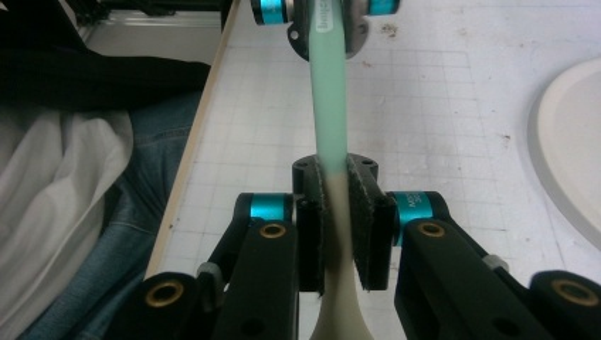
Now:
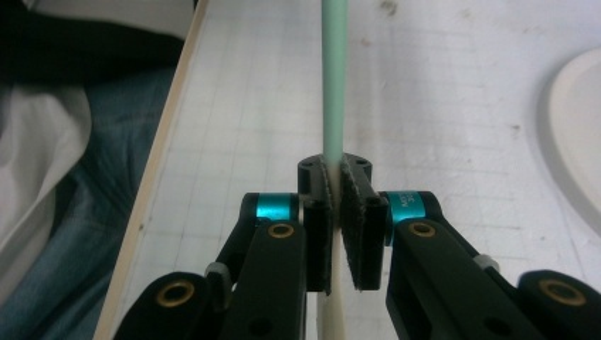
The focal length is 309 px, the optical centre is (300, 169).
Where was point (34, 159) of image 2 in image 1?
[89, 171]
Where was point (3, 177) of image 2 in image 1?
[66, 186]
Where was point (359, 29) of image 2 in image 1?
[361, 51]
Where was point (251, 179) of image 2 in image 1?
[262, 186]
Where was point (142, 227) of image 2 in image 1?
[171, 226]
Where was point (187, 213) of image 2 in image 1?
[208, 215]
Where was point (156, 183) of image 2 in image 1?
[183, 190]
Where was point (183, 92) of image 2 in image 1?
[207, 113]
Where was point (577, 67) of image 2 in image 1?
[569, 78]
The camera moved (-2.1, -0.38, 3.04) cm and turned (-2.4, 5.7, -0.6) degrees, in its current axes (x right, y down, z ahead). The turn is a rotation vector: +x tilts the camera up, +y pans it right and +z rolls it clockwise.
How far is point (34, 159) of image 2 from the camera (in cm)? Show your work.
Match in image 1: (89, 171)
Lens distortion: small
Corrected for the turn = (89, 171) rotated by (2.4, -5.7, 0.6) degrees = (40, 155)
Disparity in x = 40 − 34 = 6 px, too small to triangulate
Depth by eye ≈ 24.3 cm
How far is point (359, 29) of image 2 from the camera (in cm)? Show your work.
Match in image 1: (361, 51)
Lens distortion: small
Corrected for the turn = (361, 51) rotated by (2.4, -5.7, 0.6) degrees = (332, 38)
Disparity in x = 332 − 359 = -27 px
Pixels from centre = 332 − 300 = 32 px
Depth = (focal length × move right − pixels from centre × move ahead) / disparity = (309 × (-2.1) − 32 × 3.04) / (-27) = (-648.9 − 97.28) / (-27) = -746.18 / (-27) = 27.6 cm
